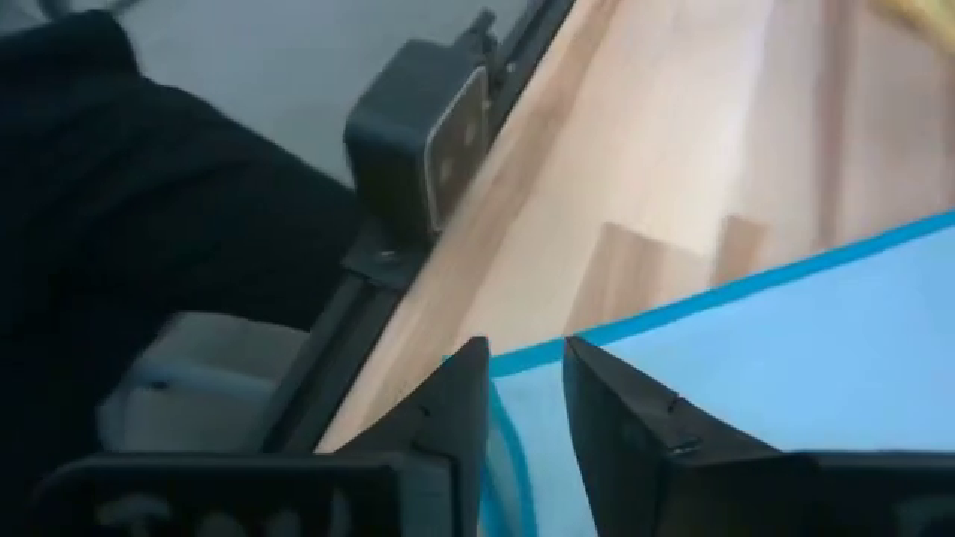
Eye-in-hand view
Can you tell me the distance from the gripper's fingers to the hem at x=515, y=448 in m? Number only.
0.049
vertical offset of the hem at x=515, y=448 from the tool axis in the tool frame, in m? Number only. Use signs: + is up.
-0.045
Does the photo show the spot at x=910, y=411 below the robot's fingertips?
yes
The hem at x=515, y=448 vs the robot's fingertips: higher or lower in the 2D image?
lower
